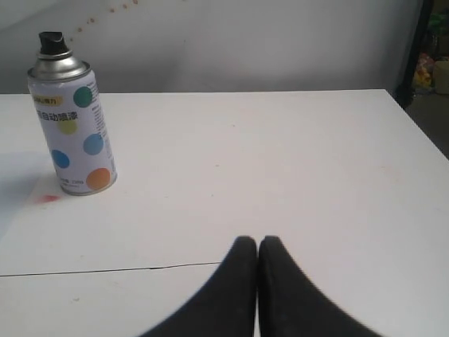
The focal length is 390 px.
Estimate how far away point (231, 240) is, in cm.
38.4
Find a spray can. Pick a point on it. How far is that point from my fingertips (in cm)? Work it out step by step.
Where the fingertips would meet: at (256, 285), depth: about 12.0 cm
Spray can: at (73, 119), depth: about 38.8 cm
Ahead = object depth - fingertip depth = 38.8 - 12.0 = 26.8 cm
Right of the fingertips: about -17.6 cm
Down from the fingertips: about -8.8 cm
Distance = sqrt(ahead^2 + right^2 + down^2) = sqrt(26.8^2 + (-17.6)^2 + (-8.8)^2) = 33.2 cm
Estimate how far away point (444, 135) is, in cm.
227.0
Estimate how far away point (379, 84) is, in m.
0.79
